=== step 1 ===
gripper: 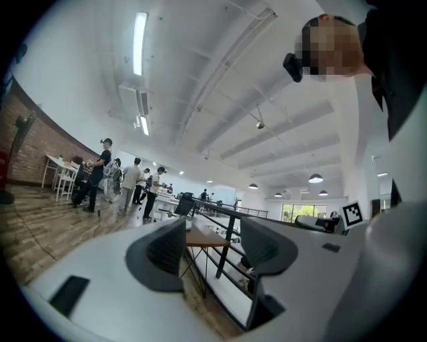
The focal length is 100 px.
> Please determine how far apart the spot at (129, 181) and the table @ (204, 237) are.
9.4 feet
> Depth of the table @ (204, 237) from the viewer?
2.7 feet
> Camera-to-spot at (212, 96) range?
7.6 feet
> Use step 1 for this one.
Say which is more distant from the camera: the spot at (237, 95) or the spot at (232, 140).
the spot at (232, 140)
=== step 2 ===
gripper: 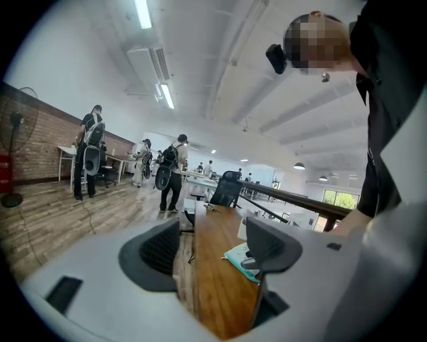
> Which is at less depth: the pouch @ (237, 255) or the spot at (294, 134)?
the pouch @ (237, 255)
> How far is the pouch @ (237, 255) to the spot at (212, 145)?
13.8 feet
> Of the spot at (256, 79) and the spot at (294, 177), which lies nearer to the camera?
the spot at (256, 79)
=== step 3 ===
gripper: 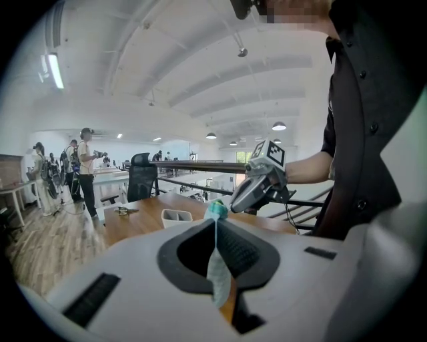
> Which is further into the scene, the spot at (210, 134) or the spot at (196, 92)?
the spot at (210, 134)
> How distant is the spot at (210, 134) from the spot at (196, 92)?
6.6 feet
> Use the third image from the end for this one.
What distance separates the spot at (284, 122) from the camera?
8.7 feet
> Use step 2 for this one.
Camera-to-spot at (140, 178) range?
9.1 feet
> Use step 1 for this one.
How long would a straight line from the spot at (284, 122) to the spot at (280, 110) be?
2.2 feet
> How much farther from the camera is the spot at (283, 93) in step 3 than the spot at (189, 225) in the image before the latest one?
3.9 feet
